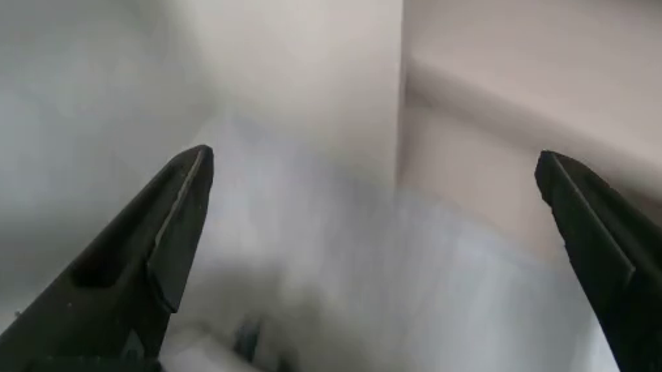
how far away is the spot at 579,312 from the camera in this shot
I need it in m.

It's 0.55 meters away.

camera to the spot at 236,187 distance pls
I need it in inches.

The depth is 27 inches.

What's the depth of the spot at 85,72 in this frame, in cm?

Approximately 64 centimeters.

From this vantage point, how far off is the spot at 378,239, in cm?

Somewhere near 63 centimeters.

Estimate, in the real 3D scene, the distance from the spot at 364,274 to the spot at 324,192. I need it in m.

That's roughly 0.14 meters.

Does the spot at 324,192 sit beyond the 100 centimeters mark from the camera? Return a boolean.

false

